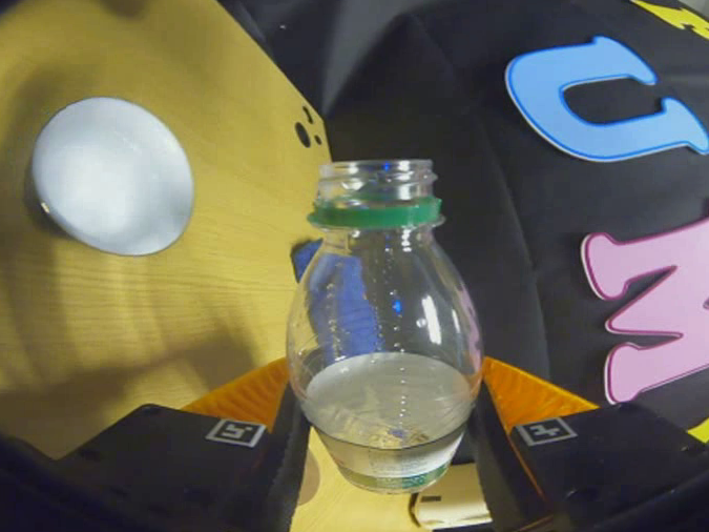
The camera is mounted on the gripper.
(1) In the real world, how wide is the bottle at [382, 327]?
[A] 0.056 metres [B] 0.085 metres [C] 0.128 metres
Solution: [A]
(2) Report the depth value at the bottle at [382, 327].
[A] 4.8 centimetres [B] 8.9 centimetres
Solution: [B]
